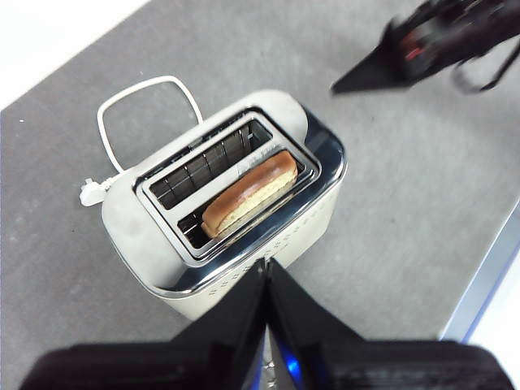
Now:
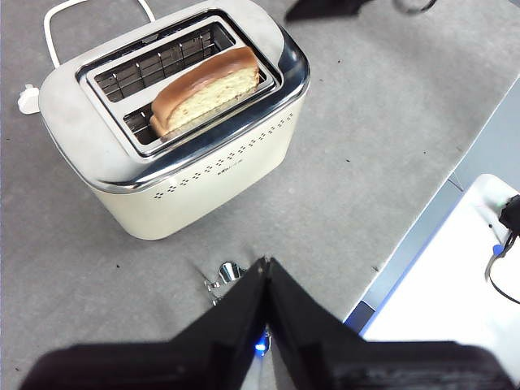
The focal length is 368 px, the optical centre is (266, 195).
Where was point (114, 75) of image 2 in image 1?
[166, 181]
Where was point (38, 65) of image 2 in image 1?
[95, 157]
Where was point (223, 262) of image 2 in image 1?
hidden
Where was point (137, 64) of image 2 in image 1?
[186, 167]
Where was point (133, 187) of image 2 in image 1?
[190, 291]
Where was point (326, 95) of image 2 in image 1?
[363, 155]
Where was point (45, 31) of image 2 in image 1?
[100, 127]
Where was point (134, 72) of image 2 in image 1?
[183, 174]
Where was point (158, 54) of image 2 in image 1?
[204, 155]
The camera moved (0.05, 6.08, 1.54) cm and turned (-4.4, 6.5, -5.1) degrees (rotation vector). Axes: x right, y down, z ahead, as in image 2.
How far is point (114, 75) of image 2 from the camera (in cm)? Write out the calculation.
In image 1: (166, 181)
Lens distortion: small
With the camera's turn undone = (166, 181) rotated by (4.4, -6.5, 5.1) degrees = (122, 140)
Parallax in y = 140 - 75 = 65 px
Pixels from centre = 140 - 195 = -55 px
Depth = (focal length * move down - pixels from centre * move ahead) / parallax = (368 * 6.08 - (-55) * 1.54) / 65 = (2237.44 - (-84.7)) / 65 = 2322.14 / 65 = 35.7 cm
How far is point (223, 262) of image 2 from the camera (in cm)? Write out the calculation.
In image 1: hidden, so can't triangulate
Depth ≈ 47.3 cm
